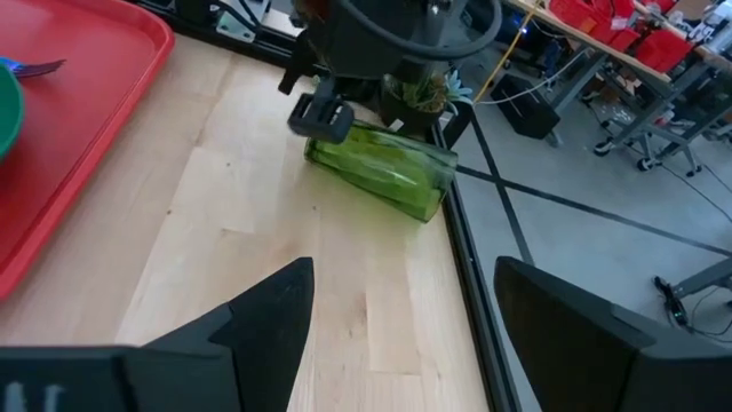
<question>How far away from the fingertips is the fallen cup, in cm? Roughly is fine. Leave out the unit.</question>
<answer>31</answer>
